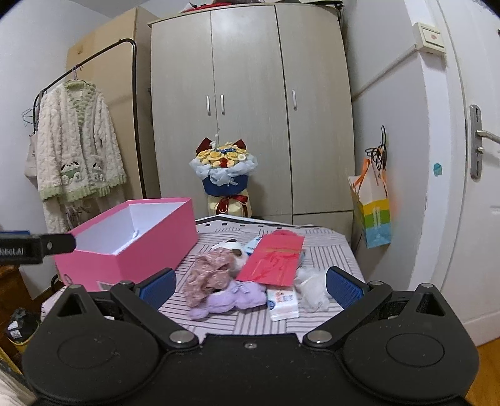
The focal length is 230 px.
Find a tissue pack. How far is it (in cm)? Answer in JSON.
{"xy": [283, 303], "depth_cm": 31.5}
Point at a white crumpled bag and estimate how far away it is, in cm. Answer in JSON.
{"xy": [312, 287], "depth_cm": 32.7}
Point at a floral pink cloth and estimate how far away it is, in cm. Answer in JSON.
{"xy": [209, 274], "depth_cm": 31.7}
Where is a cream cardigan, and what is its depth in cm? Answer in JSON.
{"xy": [75, 146], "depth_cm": 90.2}
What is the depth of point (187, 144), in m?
1.139
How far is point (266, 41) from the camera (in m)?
0.952
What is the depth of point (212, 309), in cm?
31.4
